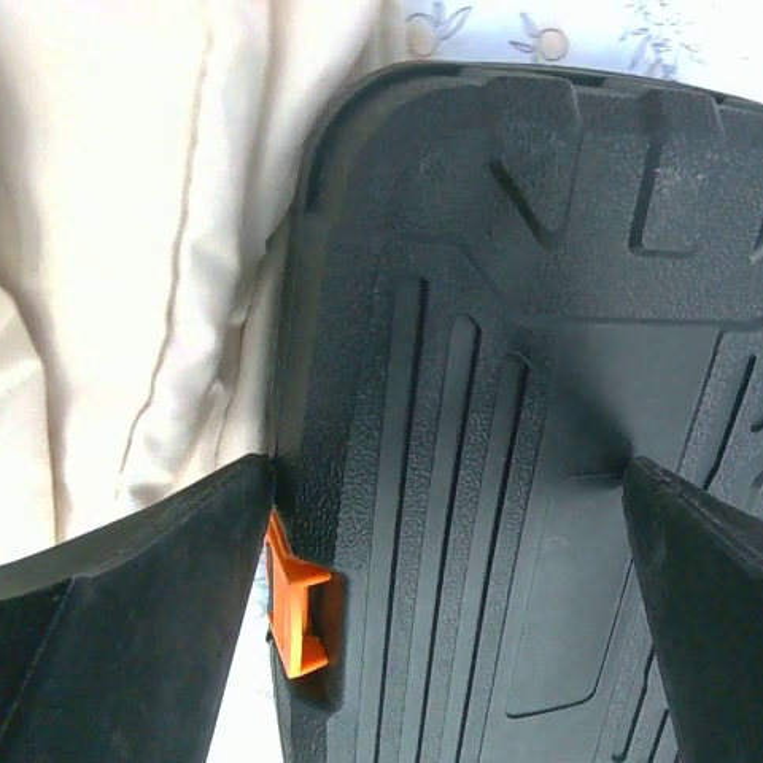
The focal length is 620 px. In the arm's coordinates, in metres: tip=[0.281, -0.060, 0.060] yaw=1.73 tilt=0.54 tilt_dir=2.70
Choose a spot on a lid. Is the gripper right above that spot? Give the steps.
Lid: at (450, 477)
Going straight down, the gripper lands at: (444, 467)
Gap right in the image ~ -0.003 m
Gap up in the image ~ 0.007 m
Image right, in the arm's axes = (cos(yaw), sin(yaw)) = (cos(1.73), sin(1.73)) = (-0.159, 0.987)
Image up, in the arm's axes = (-sin(yaw), cos(yaw)) = (-0.987, -0.159)
Move = gap right * image right + gap up * image up = -0.003 * (-0.159, 0.987) + 0.007 * (-0.987, -0.159) = (-0.006, -0.004) m
Target = tip + move = (0.281, -0.060) + (-0.006, -0.004) = (0.275, -0.064) m
Length of the move = sqrt((-0.006)**2 + (-0.004)**2) = 0.007 m
Lined up (within 0.02 m)? 0.007 < 0.02, so yes
